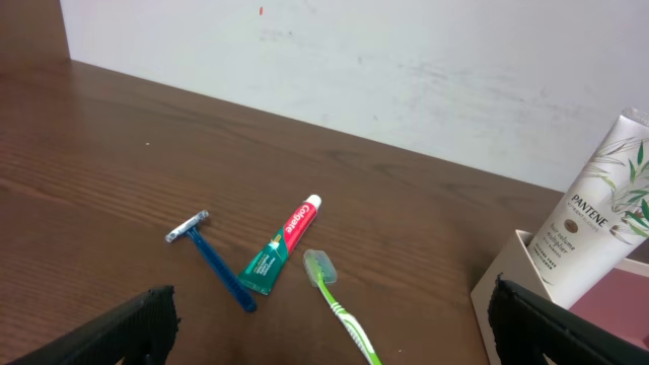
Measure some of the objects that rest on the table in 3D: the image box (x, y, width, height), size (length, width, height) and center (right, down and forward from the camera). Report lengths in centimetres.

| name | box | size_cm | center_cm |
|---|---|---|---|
| red green toothpaste tube | [238, 195, 83, 100] | [12.8, 2.8, 2.3] | [-3.6, 5.8, 33.3] |

